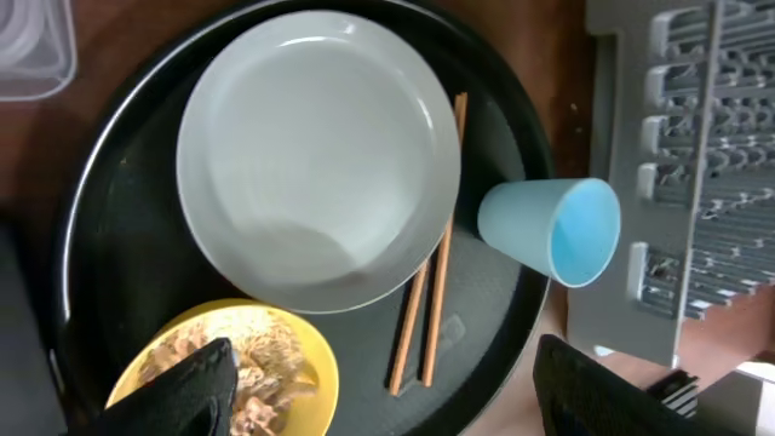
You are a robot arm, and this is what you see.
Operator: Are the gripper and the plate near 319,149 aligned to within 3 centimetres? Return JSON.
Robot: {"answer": false}
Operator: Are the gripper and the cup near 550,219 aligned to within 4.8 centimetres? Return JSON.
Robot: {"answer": false}
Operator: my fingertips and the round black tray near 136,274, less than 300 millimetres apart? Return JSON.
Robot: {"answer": true}
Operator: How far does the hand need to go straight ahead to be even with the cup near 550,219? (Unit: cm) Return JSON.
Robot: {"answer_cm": 16.0}
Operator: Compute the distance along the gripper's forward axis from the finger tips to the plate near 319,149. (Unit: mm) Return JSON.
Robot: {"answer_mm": 182}
